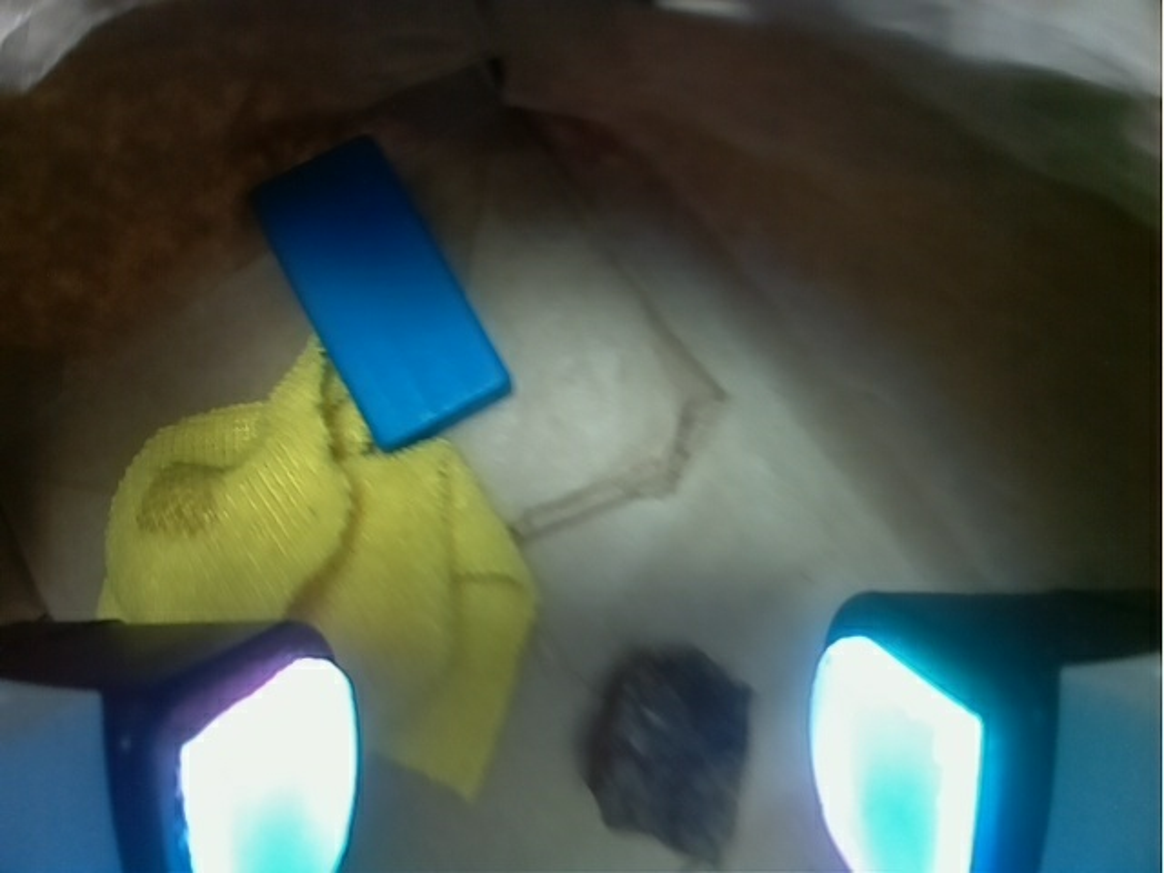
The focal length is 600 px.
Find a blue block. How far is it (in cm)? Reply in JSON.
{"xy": [379, 290], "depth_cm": 11.9}
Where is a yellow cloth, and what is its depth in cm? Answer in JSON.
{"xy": [311, 566], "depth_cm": 9.9}
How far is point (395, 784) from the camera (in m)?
0.12
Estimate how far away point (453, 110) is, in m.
0.14
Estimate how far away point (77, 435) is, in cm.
12.9
